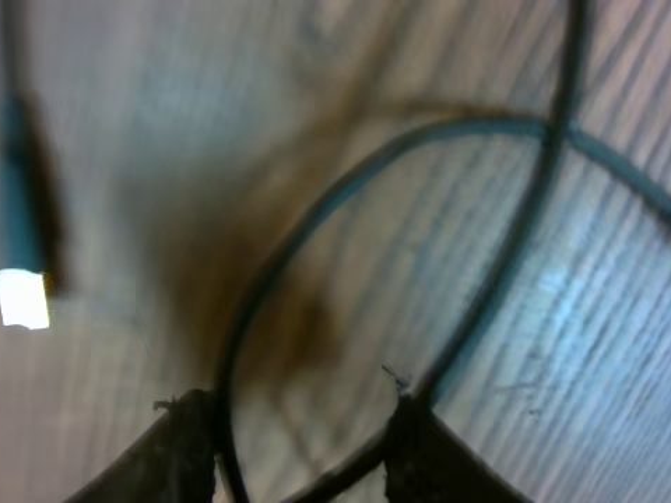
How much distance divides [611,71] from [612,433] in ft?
0.311

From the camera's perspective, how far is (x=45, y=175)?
0.335 ft

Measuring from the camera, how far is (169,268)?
0.360 feet

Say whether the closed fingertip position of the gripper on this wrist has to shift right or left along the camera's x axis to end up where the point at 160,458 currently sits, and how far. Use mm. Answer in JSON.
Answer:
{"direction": "left", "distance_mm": 19}

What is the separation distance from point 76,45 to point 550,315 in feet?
0.422

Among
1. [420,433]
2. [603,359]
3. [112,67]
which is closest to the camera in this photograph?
[420,433]

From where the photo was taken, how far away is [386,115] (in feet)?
0.337

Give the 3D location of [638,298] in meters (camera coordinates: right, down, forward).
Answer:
(0.076, 0.012, 0.118)

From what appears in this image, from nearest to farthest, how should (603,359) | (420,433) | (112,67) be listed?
(420,433), (112,67), (603,359)

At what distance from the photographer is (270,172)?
105 millimetres

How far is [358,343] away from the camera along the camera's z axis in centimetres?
11.7

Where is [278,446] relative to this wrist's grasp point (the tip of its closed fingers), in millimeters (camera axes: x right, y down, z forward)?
(-10, 20, 30)

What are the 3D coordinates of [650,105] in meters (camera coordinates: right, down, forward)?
(0.071, -0.033, 0.105)

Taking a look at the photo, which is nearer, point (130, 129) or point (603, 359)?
point (130, 129)

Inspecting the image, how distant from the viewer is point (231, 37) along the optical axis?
0.097 metres

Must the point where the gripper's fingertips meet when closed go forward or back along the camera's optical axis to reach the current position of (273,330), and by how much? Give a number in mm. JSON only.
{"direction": "forward", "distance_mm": 20}

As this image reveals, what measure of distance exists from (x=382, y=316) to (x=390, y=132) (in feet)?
0.148

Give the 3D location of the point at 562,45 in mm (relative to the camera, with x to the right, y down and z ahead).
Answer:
(49, -45, 101)

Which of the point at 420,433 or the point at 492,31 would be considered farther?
the point at 492,31

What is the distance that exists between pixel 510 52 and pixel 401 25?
25 mm

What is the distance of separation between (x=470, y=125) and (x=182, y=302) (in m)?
0.081

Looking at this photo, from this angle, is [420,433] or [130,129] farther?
[130,129]

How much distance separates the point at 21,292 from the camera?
4.30 inches

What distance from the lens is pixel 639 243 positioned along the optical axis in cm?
11.4

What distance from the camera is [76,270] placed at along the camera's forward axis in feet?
0.356

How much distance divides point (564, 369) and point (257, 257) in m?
0.085

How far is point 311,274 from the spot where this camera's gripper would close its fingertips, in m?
0.033
